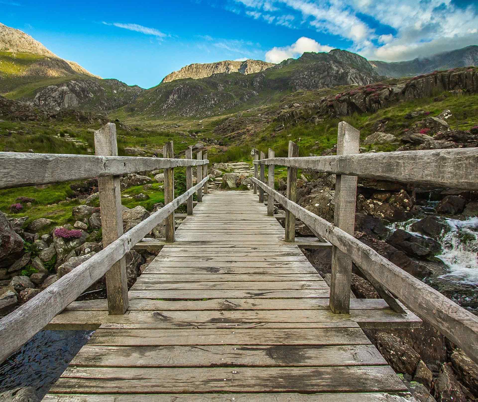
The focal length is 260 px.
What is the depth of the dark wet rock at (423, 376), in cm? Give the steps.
Endpoints: (420, 359), (430, 389)
True span ≈ 37.6 cm
Span in pixels = √((430 - 420)² + (389 - 359)²) = 32 px
Distance = focal length × true span / span in pixels = 260 × 37.6 / 32 = 305.5 cm
